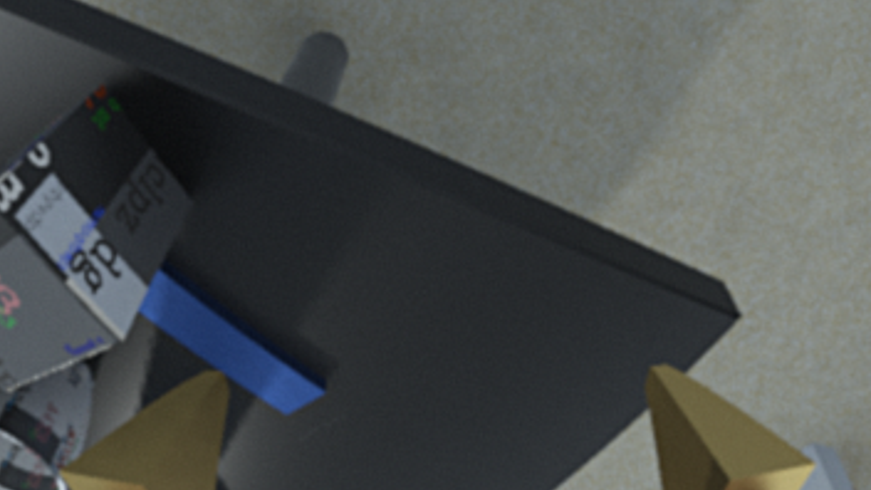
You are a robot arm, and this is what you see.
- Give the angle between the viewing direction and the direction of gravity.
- Approx. 37 degrees.
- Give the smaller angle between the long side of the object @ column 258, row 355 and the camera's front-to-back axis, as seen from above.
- Approx. 40 degrees.
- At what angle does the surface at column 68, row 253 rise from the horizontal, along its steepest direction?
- Approx. 90 degrees.
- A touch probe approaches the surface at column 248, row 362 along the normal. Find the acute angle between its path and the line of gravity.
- Approx. 0 degrees.
